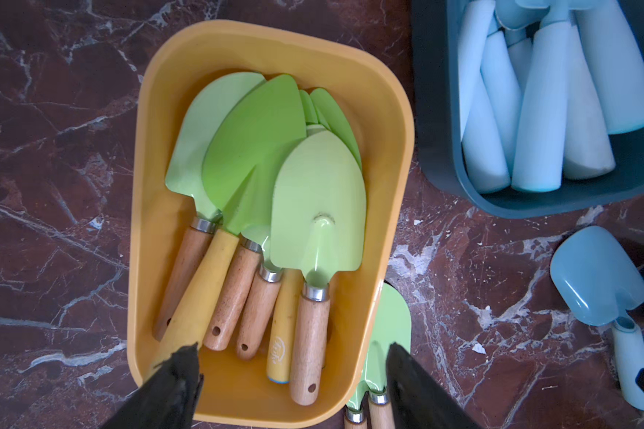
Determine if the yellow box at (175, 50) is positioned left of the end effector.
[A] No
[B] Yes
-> [B]
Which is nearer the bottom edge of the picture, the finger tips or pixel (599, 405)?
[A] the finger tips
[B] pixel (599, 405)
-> [B]
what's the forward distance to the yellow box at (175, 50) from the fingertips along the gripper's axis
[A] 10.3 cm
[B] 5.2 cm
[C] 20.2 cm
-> [A]
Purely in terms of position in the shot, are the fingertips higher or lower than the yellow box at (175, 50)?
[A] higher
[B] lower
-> [B]
